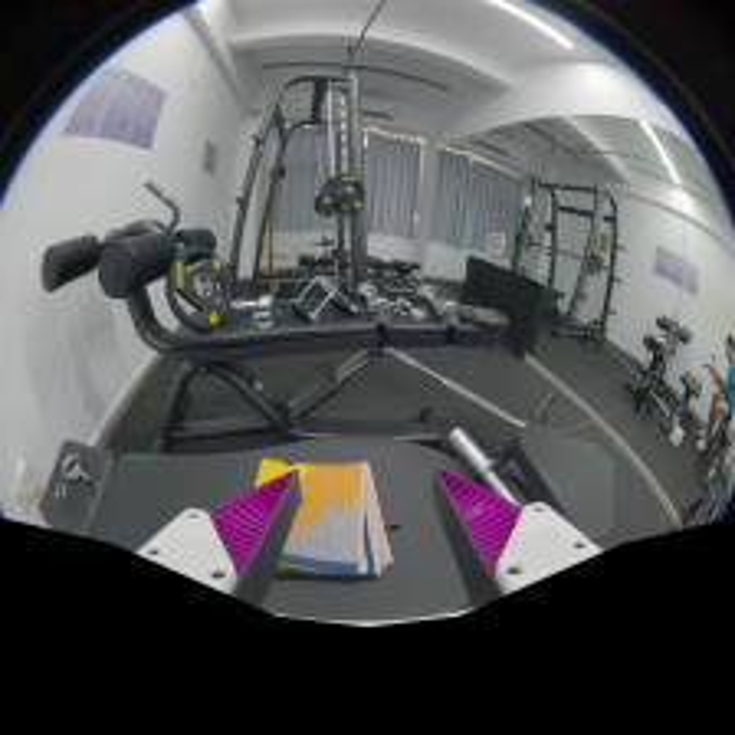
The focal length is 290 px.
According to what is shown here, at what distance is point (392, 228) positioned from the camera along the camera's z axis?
14.652 ft

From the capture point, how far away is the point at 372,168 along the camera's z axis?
386.8cm

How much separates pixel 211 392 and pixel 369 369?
39.31 inches

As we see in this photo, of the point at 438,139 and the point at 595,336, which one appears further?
the point at 438,139

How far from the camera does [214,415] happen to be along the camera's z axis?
1318mm

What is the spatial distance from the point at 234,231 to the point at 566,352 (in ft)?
11.33

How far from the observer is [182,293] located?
2.154 feet

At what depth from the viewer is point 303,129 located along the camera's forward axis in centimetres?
325.2

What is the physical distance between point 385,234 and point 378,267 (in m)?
2.04

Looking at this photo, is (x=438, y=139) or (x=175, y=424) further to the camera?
(x=438, y=139)

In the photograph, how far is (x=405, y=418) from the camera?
1.46m

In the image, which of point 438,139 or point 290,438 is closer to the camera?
point 290,438

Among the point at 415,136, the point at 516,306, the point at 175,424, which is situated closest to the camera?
the point at 175,424

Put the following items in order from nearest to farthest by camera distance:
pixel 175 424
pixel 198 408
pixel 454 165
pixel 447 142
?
pixel 175 424 → pixel 198 408 → pixel 447 142 → pixel 454 165

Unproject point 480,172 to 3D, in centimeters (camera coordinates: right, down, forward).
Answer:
(207.3, -356.4, 406.4)

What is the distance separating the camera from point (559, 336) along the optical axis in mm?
3096

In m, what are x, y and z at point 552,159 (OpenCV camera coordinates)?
(3.613, -4.045, 3.472)

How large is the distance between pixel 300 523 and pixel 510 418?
1090 millimetres

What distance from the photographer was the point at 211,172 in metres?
2.08

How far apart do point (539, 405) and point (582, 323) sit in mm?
3867

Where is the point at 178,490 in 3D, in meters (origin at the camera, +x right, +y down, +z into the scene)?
(-0.306, 0.201, 0.356)

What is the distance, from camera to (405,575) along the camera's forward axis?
0.990ft

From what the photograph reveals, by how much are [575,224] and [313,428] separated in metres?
5.12
